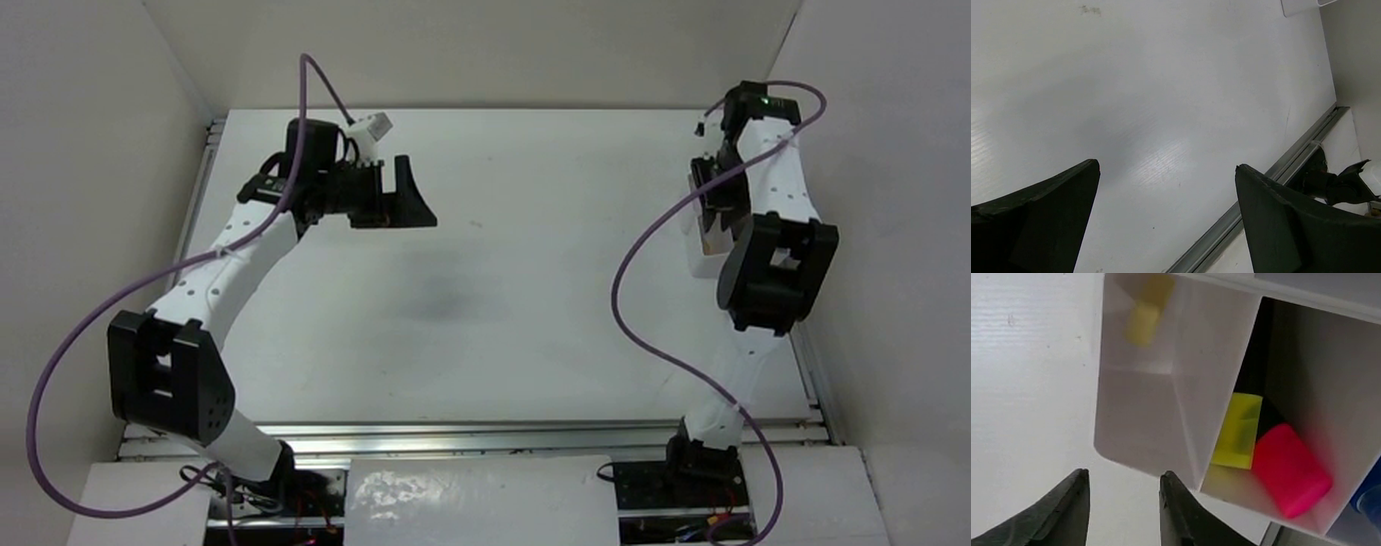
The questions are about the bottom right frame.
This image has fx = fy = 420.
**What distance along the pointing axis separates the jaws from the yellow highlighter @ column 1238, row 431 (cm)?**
3.3

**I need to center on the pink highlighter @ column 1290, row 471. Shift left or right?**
right

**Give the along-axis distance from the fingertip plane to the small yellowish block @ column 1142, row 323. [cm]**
10.4

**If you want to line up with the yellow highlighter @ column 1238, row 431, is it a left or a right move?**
right

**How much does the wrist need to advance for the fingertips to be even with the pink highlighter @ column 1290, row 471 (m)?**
0.015

